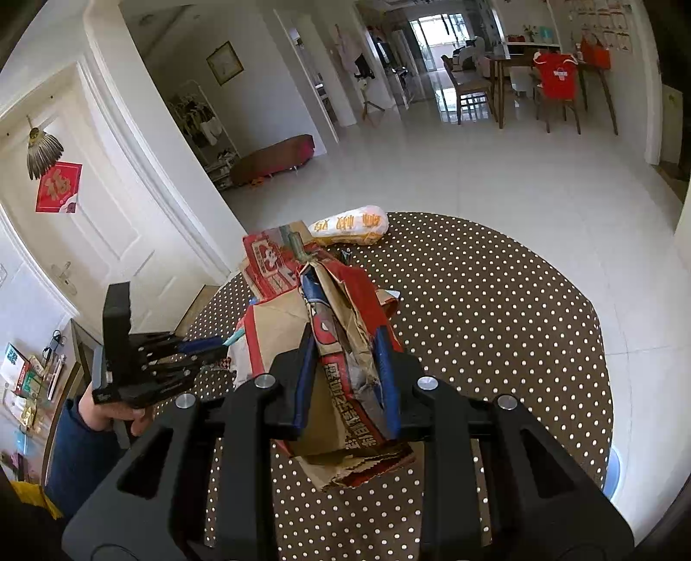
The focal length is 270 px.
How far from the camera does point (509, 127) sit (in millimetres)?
2185

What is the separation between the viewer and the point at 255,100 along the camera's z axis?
9.087 feet

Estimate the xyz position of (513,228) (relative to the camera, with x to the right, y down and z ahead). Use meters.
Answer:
(0.940, -0.246, 1.272)

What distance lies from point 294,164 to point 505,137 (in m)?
2.460

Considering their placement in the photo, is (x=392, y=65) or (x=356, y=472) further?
(x=392, y=65)

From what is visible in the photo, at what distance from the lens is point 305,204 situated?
2383 mm

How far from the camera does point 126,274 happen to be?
1231 mm

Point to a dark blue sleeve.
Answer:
(82, 439)

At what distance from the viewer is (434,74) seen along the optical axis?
3.637 metres

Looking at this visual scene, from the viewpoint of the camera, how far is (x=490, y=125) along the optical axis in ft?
7.685

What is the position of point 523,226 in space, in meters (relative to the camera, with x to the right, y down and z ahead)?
(0.996, -0.253, 1.244)

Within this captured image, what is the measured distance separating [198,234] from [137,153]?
2.244 feet

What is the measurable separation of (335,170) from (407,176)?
95.5 centimetres

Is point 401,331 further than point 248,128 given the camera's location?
No

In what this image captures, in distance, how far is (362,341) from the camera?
110 mm

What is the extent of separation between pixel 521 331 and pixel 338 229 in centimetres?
26.5

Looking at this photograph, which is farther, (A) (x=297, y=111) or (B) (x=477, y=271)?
(A) (x=297, y=111)

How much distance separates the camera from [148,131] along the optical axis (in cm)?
110.6
